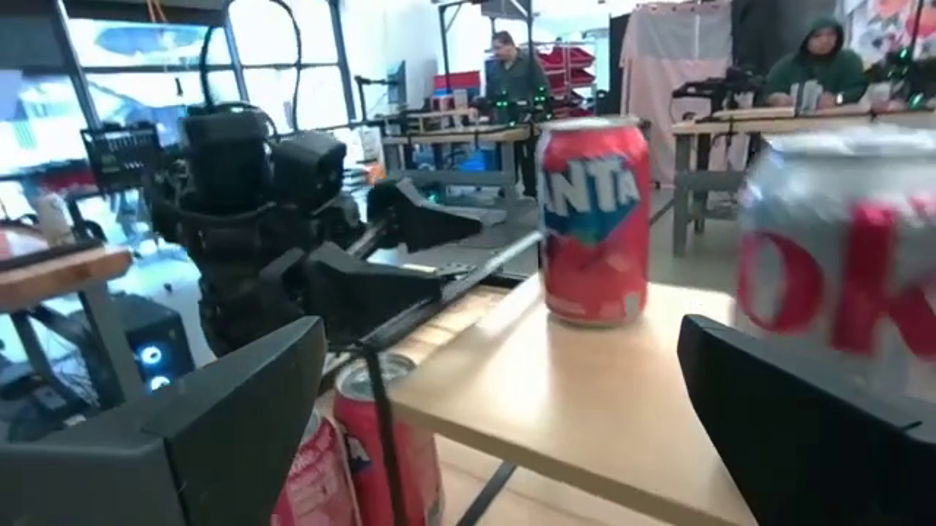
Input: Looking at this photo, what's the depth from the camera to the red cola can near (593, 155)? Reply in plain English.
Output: 10.2 inches or so.
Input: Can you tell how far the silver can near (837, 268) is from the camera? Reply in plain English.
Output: 4.8 inches or so.
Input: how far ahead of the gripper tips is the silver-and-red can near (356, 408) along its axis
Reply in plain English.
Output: Something like 5.9 inches.
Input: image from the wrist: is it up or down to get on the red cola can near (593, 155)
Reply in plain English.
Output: Should be up.
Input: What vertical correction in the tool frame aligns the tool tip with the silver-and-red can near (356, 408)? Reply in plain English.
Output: That's 5.2 inches down, gripper frame.
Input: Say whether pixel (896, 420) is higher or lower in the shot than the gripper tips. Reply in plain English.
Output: In the shot, pixel (896, 420) appears lower than the gripper tips.
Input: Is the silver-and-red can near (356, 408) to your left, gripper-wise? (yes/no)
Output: yes
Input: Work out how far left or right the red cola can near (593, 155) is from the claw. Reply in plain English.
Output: Maybe 2.3 inches to the right.
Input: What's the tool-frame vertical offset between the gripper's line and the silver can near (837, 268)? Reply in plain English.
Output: About 0.5 inches up.
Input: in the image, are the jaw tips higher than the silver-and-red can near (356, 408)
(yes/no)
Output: Yes.
